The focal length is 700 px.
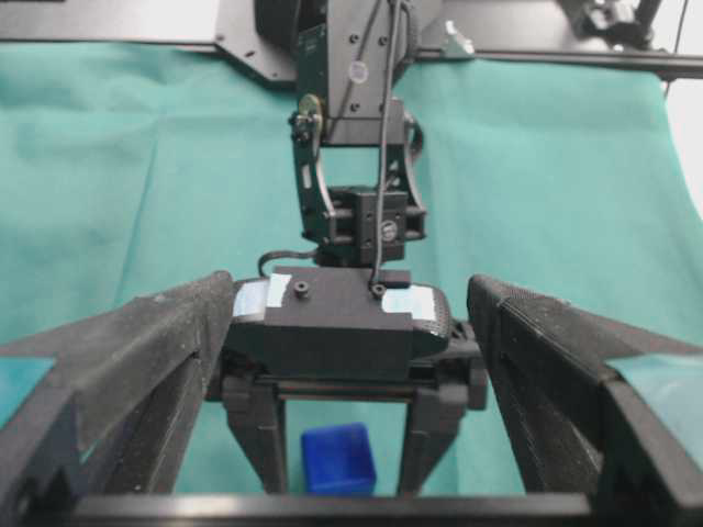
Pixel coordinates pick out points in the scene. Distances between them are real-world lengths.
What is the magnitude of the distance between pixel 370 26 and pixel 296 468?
27.5 cm

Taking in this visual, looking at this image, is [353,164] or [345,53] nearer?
[345,53]

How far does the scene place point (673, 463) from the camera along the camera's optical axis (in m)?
0.082

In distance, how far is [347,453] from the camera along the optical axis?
401 mm

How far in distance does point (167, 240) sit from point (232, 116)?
0.484 ft

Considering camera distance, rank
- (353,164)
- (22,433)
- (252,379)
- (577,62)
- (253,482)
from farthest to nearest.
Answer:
(577,62), (353,164), (253,482), (252,379), (22,433)

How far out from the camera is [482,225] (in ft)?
1.858

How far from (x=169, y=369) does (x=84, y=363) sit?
0.025 metres

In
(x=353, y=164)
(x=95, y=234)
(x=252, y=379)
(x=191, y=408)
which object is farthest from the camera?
(x=353, y=164)

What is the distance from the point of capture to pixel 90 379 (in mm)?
94

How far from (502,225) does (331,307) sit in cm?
34.7

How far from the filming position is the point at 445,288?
527 millimetres

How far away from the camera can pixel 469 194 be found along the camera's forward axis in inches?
23.08

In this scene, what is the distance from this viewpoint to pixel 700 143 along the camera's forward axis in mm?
639

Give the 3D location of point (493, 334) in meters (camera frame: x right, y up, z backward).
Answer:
(0.032, -0.016, -0.146)

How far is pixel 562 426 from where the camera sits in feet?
0.433

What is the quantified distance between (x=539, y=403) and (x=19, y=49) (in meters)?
0.665

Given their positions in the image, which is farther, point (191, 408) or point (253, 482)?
point (253, 482)

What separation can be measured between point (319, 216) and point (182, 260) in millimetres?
268

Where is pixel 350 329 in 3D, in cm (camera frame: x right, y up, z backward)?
(0.4, -2.5, -24.5)

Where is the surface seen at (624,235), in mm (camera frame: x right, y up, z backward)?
(232, 19, -567)

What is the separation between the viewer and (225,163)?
1.954 feet

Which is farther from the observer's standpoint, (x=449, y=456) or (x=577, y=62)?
(x=577, y=62)
